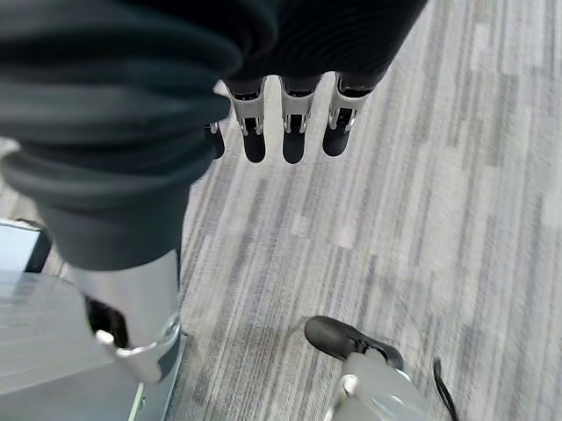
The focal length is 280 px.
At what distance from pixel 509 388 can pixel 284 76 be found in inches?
27.93

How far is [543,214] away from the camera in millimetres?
551

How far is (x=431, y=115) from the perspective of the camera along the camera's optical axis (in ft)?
2.059

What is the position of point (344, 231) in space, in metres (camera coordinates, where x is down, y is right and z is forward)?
(0.017, 0.168, 0.602)

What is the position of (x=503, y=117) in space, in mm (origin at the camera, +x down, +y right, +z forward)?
(-232, 513, 601)

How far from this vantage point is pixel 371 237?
1.941ft

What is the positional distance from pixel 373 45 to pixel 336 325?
0.544 metres

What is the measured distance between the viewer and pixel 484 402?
512mm

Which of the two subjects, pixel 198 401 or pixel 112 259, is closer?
pixel 112 259

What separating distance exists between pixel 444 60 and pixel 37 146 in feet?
2.750

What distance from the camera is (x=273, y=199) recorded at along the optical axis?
65.0 cm

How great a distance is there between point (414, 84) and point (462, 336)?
1.814 ft

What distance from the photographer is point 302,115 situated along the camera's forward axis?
15.0 cm

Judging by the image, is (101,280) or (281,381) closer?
(101,280)

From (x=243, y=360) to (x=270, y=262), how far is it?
8.17 inches

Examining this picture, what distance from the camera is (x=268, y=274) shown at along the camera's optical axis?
61.1 cm

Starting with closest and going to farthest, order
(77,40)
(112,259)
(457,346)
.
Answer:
(77,40), (112,259), (457,346)

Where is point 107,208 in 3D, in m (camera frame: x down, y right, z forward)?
(-0.003, -0.031, 0.054)

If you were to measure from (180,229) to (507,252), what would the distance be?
2.272 ft

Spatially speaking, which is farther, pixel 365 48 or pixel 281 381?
pixel 281 381

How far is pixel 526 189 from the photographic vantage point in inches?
22.26

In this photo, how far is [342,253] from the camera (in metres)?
0.592

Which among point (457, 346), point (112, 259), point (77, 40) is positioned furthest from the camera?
point (457, 346)
